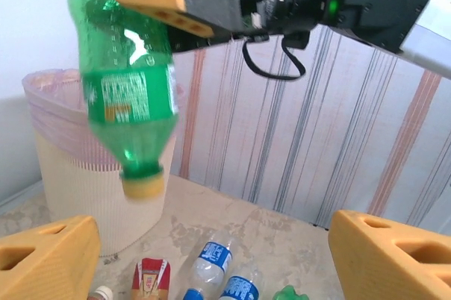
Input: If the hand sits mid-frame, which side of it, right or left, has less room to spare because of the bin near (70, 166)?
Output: Left.
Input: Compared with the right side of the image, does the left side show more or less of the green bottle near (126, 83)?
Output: More.
